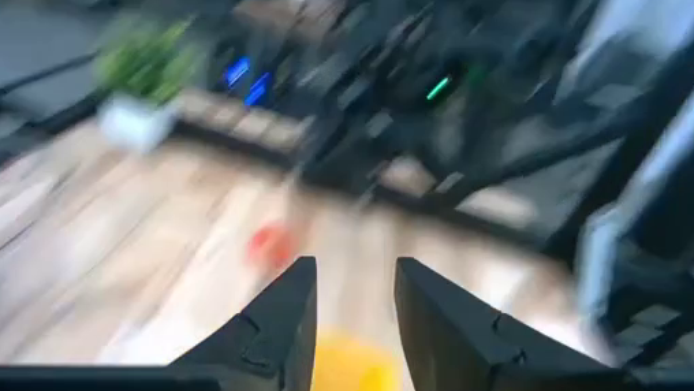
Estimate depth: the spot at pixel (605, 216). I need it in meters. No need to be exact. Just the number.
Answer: 0.63
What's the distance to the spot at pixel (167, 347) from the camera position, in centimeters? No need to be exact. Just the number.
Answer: 35
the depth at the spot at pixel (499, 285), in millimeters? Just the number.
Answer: 585
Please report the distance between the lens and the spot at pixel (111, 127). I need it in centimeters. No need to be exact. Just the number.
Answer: 57
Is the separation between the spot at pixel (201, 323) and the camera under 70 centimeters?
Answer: Yes
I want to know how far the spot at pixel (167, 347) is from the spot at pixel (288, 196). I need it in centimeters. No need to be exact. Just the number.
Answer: 30
